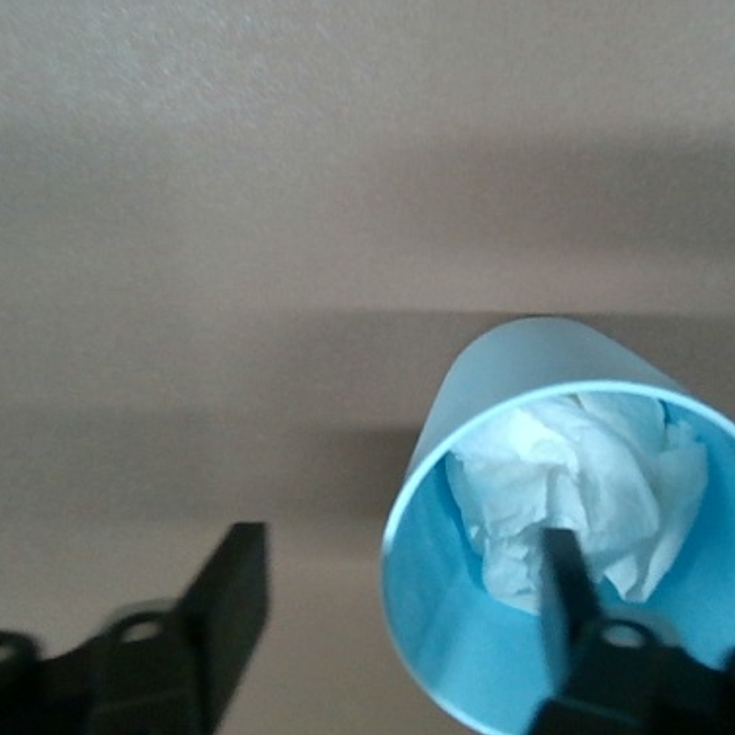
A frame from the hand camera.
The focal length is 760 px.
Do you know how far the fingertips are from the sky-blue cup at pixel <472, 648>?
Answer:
~1.9 centimetres
